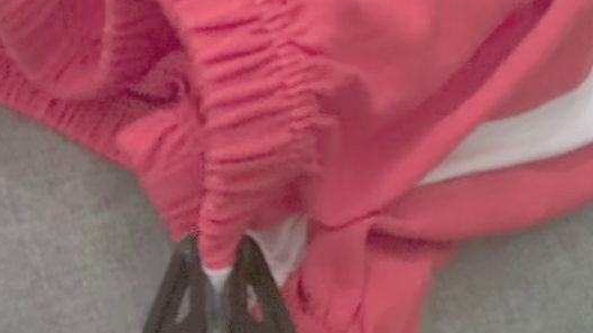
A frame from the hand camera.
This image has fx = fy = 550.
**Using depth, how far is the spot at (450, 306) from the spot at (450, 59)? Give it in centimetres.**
6.5

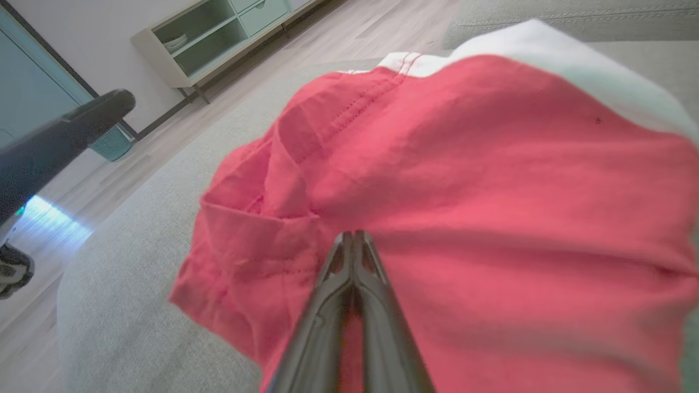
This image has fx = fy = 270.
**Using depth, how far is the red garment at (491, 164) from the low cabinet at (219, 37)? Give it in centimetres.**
232.5

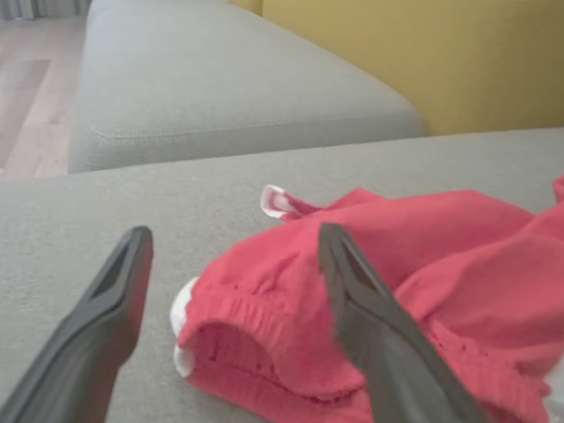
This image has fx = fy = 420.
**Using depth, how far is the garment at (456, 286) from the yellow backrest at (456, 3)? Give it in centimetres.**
62.4

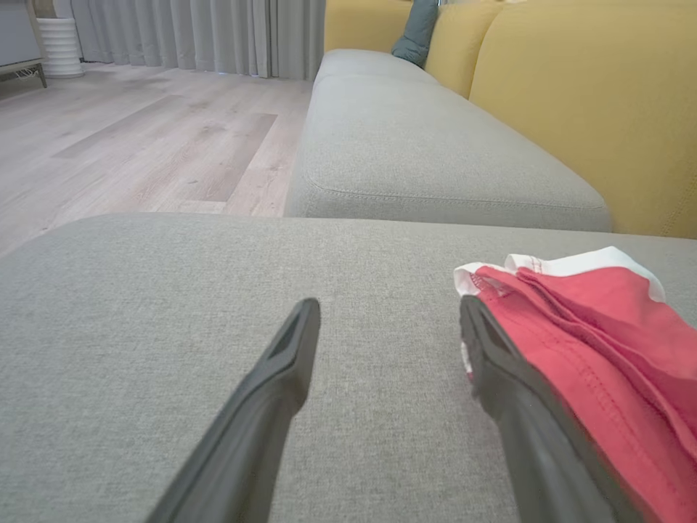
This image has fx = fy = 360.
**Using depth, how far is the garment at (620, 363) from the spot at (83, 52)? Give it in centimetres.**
439.0

